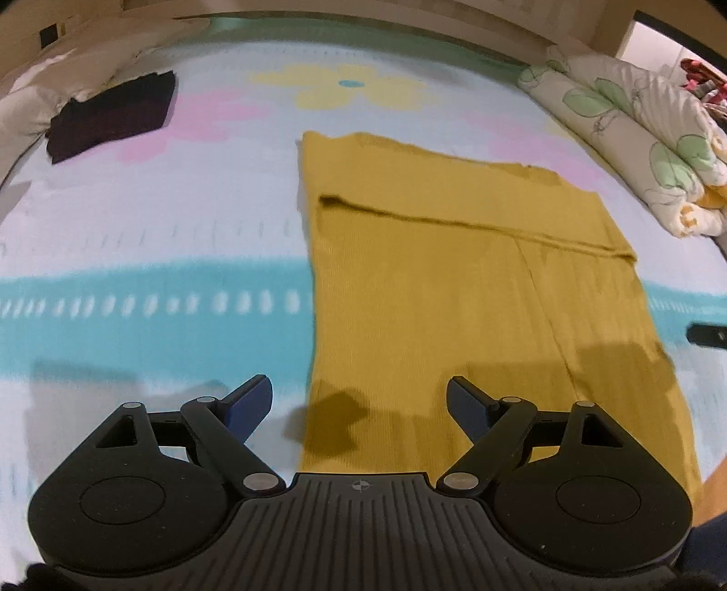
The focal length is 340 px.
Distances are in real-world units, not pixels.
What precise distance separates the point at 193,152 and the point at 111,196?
0.099 metres

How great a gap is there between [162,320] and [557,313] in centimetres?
29.8

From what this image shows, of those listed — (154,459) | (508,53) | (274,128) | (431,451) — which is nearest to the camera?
(154,459)

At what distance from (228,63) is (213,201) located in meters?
0.435

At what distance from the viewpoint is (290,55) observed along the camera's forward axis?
54.2cm

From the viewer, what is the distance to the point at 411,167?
33.4 cm

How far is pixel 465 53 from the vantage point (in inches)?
32.66

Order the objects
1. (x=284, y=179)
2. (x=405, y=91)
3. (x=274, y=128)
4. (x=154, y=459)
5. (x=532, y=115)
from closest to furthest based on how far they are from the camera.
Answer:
1. (x=154, y=459)
2. (x=284, y=179)
3. (x=274, y=128)
4. (x=405, y=91)
5. (x=532, y=115)

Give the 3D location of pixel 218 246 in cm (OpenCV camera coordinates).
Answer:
(-10.7, -3.7, 23.5)

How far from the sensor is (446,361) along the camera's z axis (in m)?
0.209

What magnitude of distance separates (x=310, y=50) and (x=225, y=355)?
67.7 centimetres

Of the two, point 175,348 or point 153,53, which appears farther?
point 153,53

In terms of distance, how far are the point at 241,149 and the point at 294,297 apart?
0.200 meters

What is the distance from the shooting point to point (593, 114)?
53.3 cm

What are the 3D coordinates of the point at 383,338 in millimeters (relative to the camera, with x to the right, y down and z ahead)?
(13, 27, 211)

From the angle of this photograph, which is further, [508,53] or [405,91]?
[508,53]

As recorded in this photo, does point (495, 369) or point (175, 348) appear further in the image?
point (495, 369)

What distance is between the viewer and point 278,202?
275 millimetres

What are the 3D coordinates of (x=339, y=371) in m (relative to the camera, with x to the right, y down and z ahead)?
(-0.014, 0.043, 0.193)

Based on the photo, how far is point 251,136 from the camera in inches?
13.34

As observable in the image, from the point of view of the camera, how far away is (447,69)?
672mm

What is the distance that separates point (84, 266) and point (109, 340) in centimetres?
7.9

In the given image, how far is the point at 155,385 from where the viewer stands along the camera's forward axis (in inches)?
6.51
